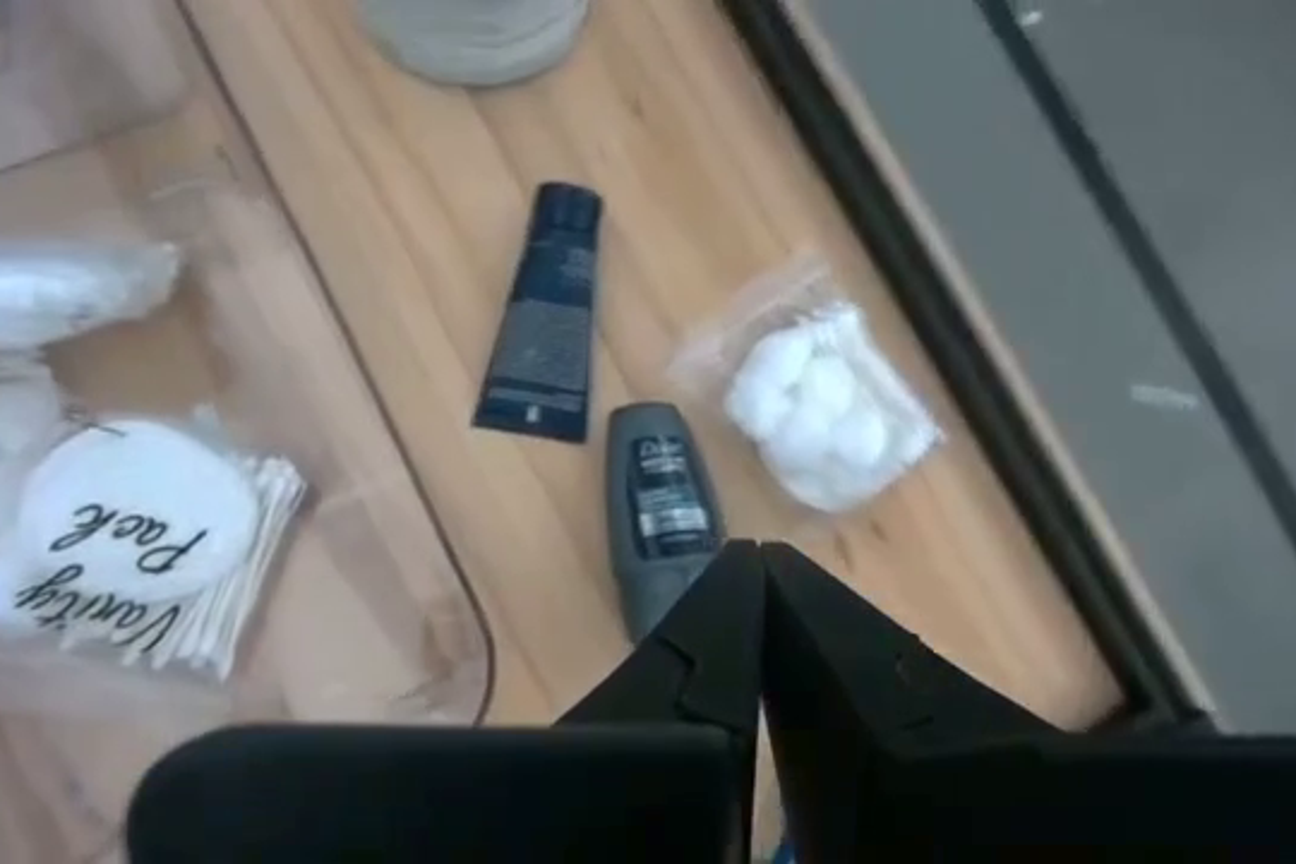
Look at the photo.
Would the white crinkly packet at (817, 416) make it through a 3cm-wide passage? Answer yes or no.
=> no
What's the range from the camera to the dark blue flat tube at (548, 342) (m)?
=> It's 0.319m away.
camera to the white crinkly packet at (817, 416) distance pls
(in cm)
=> Estimated at 33.5cm.
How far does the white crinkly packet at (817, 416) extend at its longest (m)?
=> I'd guess 0.106m.
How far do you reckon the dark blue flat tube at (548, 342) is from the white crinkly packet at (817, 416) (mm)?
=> It comes to 117mm.
